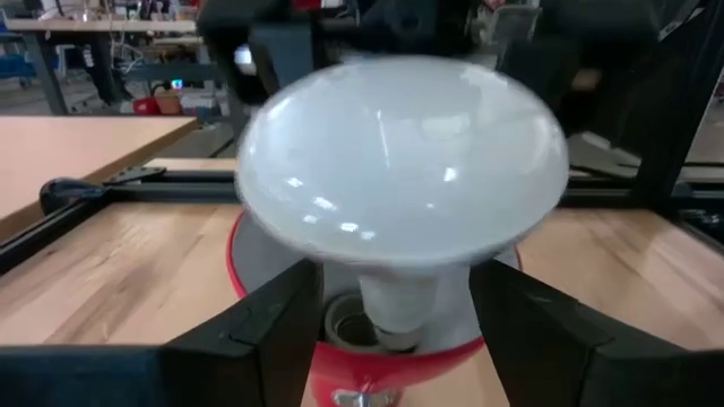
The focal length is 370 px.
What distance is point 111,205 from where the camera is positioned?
0.486 metres

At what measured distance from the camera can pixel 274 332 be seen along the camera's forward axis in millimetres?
63

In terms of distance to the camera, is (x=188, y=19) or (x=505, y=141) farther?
(x=188, y=19)

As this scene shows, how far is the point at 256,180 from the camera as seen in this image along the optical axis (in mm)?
86

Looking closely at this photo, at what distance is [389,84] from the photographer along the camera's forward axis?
3.90 inches

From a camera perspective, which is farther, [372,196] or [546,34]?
[546,34]

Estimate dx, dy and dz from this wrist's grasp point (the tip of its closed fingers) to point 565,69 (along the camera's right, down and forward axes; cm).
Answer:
(6.7, -7.2, 3.0)

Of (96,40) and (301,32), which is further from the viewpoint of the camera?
(96,40)

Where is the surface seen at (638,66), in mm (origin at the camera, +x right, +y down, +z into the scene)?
(110, -57, 146)

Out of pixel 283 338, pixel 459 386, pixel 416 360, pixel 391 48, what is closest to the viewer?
pixel 283 338

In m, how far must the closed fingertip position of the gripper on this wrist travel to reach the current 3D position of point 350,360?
0.036

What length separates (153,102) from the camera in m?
2.674

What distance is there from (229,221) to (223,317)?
40.9 centimetres

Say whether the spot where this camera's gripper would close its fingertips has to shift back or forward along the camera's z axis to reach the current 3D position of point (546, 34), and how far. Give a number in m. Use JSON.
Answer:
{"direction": "forward", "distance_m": 0.034}

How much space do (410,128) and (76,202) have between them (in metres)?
0.521

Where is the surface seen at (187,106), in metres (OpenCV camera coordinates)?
(-1.325, -0.747, 2.712)

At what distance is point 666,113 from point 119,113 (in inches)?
123.72

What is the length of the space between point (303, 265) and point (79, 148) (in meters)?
0.807

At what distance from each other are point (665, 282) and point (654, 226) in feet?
0.420

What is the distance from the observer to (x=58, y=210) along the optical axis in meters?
0.432

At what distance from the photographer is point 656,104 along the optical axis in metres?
0.453

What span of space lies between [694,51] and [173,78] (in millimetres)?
3090

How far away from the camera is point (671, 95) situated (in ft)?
1.432

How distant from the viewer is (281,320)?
0.217 feet

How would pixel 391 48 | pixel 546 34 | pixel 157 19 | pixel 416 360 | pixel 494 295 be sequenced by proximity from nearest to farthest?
pixel 494 295 → pixel 416 360 → pixel 546 34 → pixel 391 48 → pixel 157 19

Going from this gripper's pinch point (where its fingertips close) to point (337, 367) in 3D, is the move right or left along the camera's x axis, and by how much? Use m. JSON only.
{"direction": "left", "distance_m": 0.019}

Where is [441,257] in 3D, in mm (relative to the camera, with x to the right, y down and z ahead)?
(15, 10, 73)
